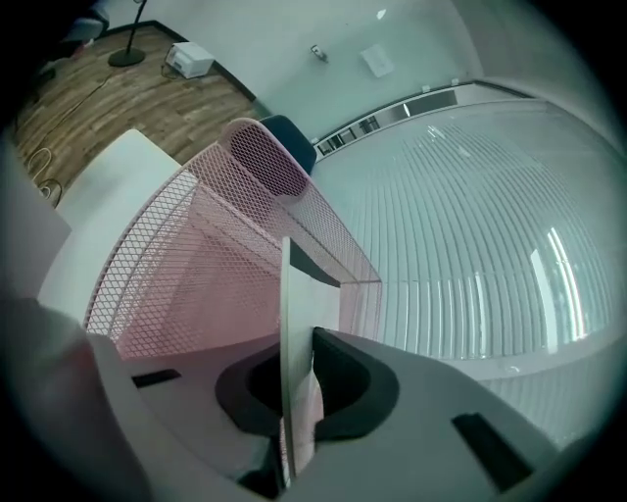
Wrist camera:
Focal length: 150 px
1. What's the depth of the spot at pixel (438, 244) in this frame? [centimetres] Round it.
roughly 28 cm
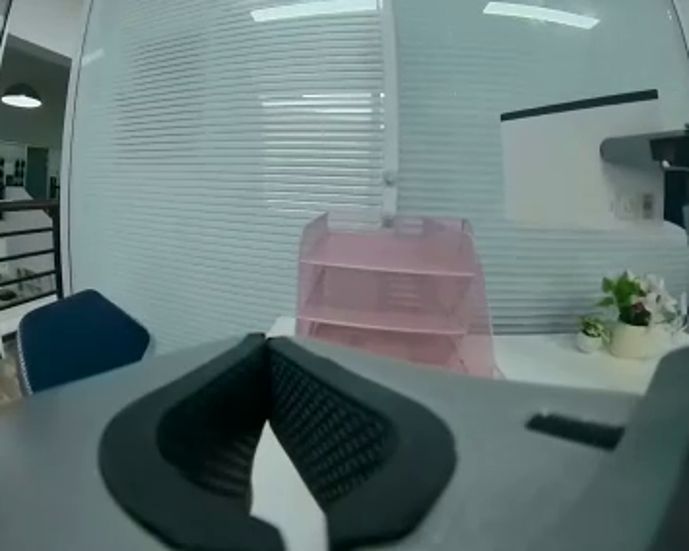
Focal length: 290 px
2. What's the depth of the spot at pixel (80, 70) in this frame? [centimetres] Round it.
roughly 62 cm
